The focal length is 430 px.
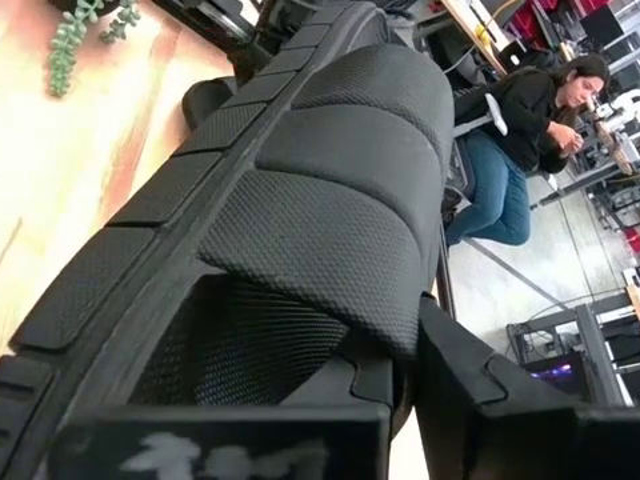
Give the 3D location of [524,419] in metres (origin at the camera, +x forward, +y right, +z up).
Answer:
(0.042, 0.021, -0.018)

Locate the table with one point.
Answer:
[474,27]

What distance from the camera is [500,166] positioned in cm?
225.2

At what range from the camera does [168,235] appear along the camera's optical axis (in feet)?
0.308

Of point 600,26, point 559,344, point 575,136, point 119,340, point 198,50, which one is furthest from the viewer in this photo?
point 600,26

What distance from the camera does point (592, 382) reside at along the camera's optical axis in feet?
8.322

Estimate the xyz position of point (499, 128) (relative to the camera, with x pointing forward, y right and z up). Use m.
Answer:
(2.192, 0.945, 0.586)

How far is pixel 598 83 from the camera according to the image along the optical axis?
83.94 inches

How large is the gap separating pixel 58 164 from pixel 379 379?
0.410 meters

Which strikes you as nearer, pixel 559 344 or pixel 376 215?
pixel 376 215

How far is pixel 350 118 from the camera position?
0.115 meters

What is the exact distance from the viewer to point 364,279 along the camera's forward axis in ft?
0.280

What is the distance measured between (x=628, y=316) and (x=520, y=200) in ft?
4.752

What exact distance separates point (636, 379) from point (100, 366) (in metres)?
3.556

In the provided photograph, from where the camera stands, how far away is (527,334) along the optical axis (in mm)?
3181

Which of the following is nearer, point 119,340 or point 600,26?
point 119,340

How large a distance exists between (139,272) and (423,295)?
0.063 meters

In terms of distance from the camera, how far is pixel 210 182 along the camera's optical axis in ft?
0.336
